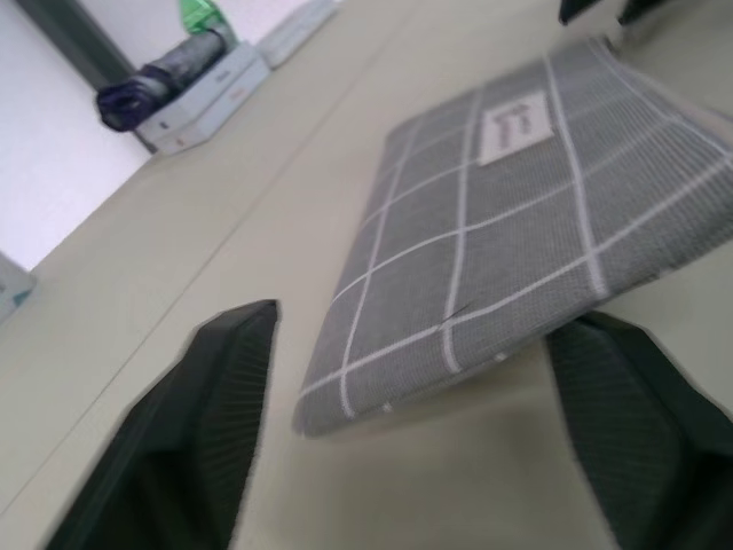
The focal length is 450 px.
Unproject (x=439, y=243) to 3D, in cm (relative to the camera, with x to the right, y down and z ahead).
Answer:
(2.3, -1.1, 14.6)

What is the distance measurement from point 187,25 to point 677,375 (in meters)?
0.749

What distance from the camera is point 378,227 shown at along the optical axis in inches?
7.30

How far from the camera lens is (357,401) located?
0.385 feet

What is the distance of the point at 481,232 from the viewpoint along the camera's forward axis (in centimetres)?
13.4

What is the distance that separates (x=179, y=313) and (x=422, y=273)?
0.183 metres

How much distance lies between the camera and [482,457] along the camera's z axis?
103 mm

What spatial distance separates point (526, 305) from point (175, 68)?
593mm

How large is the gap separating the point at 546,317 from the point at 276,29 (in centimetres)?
77.5

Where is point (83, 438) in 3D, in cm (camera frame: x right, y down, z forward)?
(-14.0, 7.9, 22.2)

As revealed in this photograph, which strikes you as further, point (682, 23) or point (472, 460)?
point (682, 23)

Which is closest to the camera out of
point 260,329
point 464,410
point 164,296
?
point 260,329

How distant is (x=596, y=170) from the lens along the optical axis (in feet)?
0.384

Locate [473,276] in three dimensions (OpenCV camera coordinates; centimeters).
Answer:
(2.8, 0.0, 11.9)

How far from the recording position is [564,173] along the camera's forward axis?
0.422 feet

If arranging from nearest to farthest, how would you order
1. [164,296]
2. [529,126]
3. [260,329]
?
[260,329] < [529,126] < [164,296]

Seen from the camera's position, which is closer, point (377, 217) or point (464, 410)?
point (464, 410)

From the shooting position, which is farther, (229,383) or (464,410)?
(464,410)

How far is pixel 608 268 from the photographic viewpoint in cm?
8.6

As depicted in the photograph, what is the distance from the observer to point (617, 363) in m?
0.071

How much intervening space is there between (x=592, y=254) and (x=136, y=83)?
58.1 cm

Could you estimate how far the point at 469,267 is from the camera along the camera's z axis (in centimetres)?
12.3

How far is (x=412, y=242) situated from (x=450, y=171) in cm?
4.1
